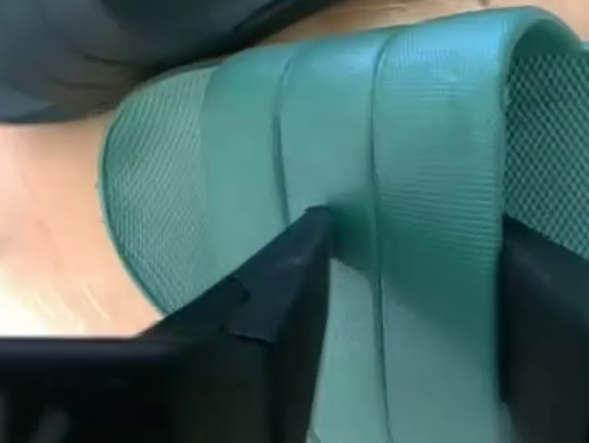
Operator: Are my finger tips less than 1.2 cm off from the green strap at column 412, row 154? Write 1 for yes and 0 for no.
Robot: 0
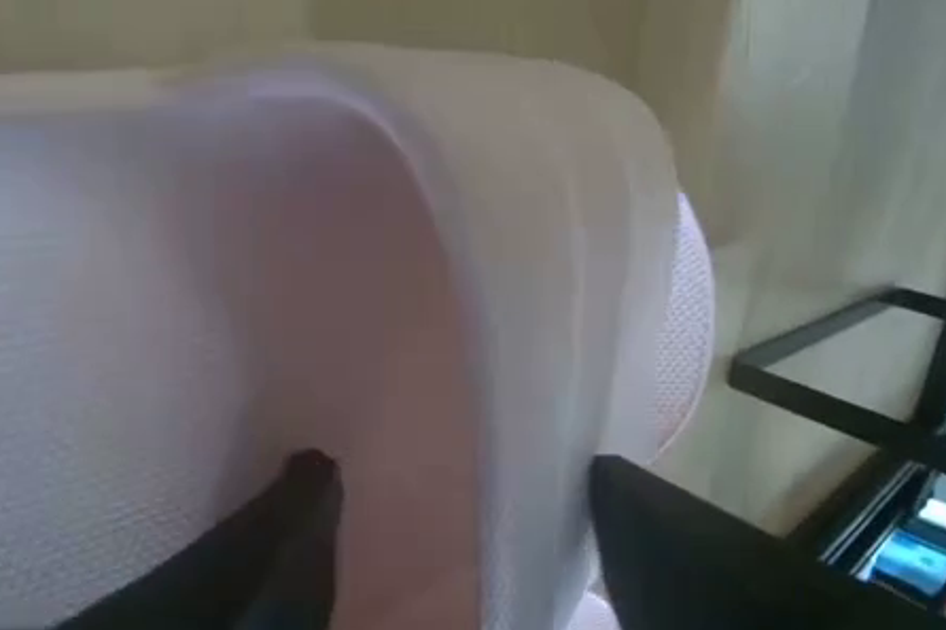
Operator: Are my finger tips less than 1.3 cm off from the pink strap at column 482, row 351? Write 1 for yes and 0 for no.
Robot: 0
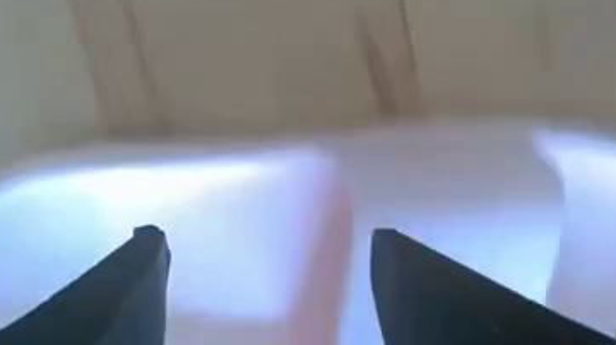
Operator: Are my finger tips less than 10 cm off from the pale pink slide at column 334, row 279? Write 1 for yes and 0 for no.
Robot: 1
